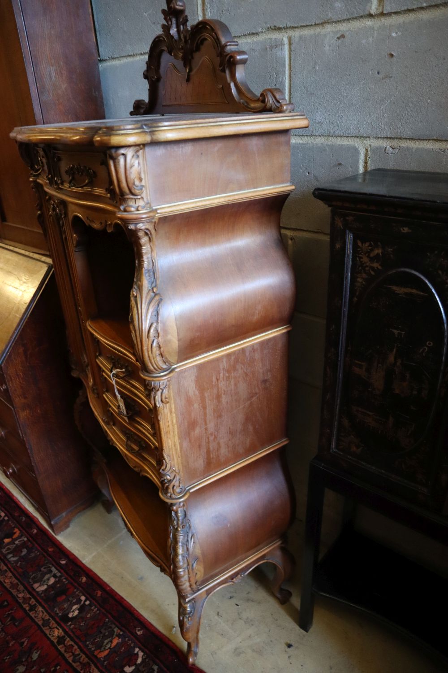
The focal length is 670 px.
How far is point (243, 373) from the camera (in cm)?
149.9
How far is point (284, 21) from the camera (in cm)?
152.9
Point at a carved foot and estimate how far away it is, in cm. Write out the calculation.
Position in the image: (191, 624)
Endpoints: (190, 665), (191, 600)
Apparent span = √((191 - 190)² + (665 - 600)²) = 65 px
True span ≈ 15.6 cm
Depth = focal length × true span / apparent span = 670 × 15.6 / 65 = 160.8 cm
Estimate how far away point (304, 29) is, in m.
1.503
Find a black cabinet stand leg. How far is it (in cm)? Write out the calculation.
Position in the image: (311, 546)
Endpoints: (304, 630), (316, 468)
Apparent span = √((316 - 304)² + (630 - 468)²) = 162 px
True span ≈ 39.0 cm
Depth = focal length × true span / apparent span = 670 × 39.0 / 162 = 161.3 cm
